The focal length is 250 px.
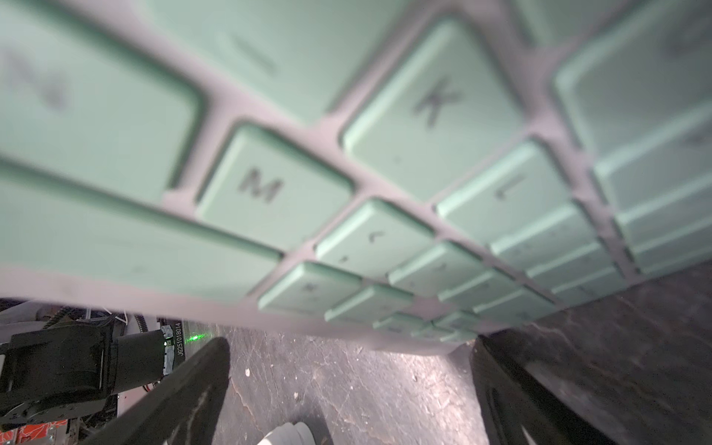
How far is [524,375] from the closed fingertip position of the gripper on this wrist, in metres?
0.056

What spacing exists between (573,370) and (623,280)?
3.1cm

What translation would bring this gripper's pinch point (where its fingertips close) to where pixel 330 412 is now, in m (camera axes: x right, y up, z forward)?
(-0.012, -0.058, 0.053)

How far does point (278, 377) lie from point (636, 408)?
0.188 m

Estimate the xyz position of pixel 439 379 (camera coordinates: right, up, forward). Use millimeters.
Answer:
(39, -65, 107)

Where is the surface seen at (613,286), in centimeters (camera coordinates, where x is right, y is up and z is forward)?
(7.5, -1.9, 7.1)

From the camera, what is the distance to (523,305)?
0.074 meters

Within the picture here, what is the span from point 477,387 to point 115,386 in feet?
1.296

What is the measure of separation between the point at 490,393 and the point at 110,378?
0.397 metres

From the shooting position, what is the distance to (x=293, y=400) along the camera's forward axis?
0.172 meters

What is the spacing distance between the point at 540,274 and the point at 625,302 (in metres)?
0.038

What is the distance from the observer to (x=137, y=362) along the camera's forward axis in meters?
0.307

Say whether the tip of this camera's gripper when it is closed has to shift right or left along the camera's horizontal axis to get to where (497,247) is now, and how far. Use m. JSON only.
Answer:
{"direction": "right", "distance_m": 0.030}

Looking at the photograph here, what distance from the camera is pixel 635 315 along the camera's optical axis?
72 mm

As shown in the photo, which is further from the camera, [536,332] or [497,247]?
[536,332]

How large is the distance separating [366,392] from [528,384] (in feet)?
0.286

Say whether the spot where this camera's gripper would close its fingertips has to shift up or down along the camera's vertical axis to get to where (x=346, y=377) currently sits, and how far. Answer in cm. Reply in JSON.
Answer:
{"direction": "down", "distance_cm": 3.5}

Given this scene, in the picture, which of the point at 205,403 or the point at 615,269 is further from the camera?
the point at 205,403

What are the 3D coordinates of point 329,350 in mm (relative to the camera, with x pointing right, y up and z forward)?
(-13, -77, 154)

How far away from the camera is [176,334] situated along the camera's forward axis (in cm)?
34.3

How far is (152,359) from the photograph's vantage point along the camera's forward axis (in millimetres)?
317

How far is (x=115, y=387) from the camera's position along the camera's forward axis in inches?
11.36

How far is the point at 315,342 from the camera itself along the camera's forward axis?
0.163 meters

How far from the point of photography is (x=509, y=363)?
0.077 meters

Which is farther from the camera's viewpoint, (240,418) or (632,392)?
(240,418)

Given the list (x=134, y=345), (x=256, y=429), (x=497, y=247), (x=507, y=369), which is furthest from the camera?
(x=134, y=345)

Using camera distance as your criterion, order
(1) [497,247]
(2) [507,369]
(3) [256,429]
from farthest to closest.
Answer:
(3) [256,429] > (2) [507,369] > (1) [497,247]
